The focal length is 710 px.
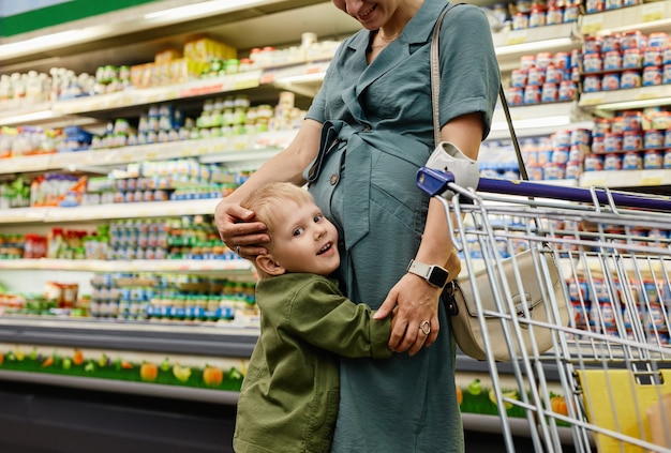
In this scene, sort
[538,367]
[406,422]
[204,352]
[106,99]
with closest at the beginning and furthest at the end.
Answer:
[538,367] < [406,422] < [204,352] < [106,99]

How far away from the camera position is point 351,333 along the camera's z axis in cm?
120

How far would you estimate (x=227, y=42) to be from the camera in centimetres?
439

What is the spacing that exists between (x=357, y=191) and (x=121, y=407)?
2.10 metres

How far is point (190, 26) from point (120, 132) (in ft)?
2.63

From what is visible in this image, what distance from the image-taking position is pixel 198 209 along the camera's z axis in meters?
3.91

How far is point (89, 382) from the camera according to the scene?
3.04 metres

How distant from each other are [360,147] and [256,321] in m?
2.44

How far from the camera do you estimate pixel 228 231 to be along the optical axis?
1.31 meters

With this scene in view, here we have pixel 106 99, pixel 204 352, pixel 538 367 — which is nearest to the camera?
pixel 538 367

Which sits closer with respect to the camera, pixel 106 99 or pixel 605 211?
pixel 605 211

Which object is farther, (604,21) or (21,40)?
(21,40)

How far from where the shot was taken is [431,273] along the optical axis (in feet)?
3.80

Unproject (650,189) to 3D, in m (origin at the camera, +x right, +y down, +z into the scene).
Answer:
(1.33, -0.16, 3.02)

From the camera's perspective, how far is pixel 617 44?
3.00 m

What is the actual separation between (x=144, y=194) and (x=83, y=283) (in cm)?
117

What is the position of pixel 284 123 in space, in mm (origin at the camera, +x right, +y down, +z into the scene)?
(-269, -545, 3779)

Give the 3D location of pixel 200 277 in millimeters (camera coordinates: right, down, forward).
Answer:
(-792, 303, 4207)

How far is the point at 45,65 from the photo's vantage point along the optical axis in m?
5.15

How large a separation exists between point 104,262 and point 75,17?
1421mm

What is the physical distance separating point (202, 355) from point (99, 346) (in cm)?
56

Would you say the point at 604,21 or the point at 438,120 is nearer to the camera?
the point at 438,120

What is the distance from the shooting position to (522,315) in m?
1.25
